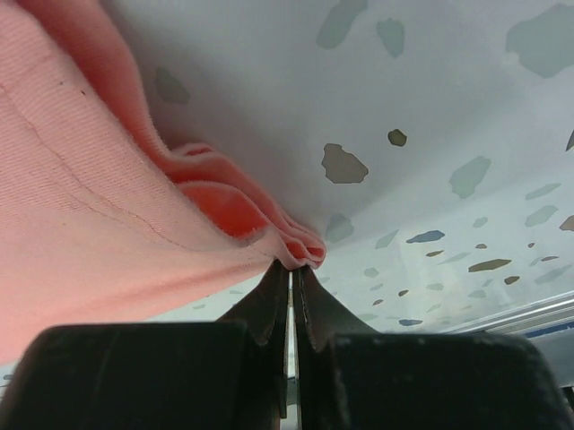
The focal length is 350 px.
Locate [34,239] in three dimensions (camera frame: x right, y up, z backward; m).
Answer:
(-0.087, -0.006, -0.116)

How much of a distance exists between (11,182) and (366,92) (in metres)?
0.096

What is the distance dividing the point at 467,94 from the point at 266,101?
0.052m

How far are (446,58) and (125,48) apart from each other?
2.78 inches

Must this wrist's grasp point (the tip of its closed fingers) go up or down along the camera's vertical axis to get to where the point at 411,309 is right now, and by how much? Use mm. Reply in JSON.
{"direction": "down", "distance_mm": 39}

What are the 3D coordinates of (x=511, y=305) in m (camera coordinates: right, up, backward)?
(0.150, -0.058, -0.241)

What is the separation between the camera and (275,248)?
5.07 inches

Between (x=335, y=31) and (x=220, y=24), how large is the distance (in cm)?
2.4

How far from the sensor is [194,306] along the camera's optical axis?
189 mm

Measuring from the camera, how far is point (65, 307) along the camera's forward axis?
16.5 centimetres

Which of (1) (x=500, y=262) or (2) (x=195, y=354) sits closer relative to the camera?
(2) (x=195, y=354)

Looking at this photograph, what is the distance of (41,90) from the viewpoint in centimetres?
7.2

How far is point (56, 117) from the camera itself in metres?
0.077

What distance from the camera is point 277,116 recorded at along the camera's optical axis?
0.299 ft

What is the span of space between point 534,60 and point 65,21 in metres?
0.103

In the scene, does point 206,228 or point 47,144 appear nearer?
point 47,144

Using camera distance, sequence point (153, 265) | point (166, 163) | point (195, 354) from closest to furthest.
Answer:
point (195, 354) < point (166, 163) < point (153, 265)

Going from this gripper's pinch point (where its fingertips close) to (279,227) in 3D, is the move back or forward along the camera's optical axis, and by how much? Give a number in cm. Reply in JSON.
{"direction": "back", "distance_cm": 2.7}

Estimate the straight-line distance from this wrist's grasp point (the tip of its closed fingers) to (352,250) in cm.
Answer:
2.7

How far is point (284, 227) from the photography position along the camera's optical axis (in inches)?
4.86

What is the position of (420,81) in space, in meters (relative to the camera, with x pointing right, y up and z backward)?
(0.031, 0.034, -0.086)

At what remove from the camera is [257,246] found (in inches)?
5.20

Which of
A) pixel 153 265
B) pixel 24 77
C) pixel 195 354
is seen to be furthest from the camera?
pixel 153 265

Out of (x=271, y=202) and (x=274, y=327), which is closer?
(x=274, y=327)

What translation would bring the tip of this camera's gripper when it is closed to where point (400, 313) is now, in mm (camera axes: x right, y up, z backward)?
(72, -44, -83)

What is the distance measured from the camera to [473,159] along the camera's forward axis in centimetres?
11.2

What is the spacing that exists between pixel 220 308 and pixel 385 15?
0.164 metres
